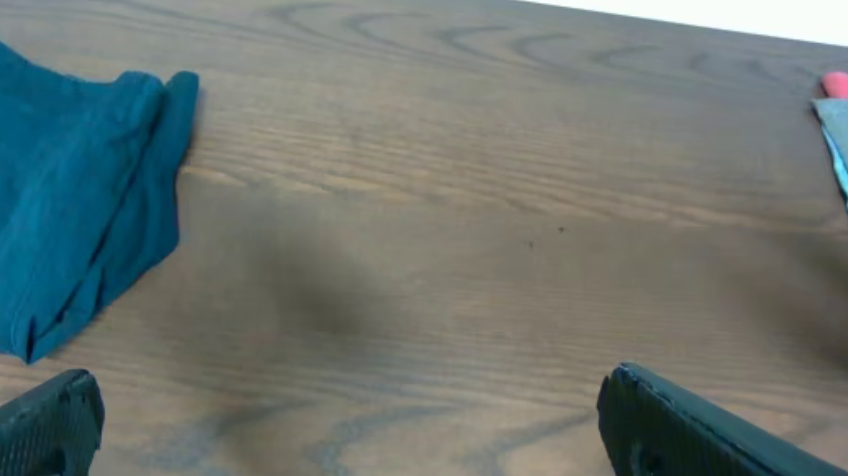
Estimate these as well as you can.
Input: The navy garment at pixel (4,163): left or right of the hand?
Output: left
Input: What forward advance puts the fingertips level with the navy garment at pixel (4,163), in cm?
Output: 31.7
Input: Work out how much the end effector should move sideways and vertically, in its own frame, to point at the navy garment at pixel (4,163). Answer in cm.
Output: 27.4 to the left; 7.9 down
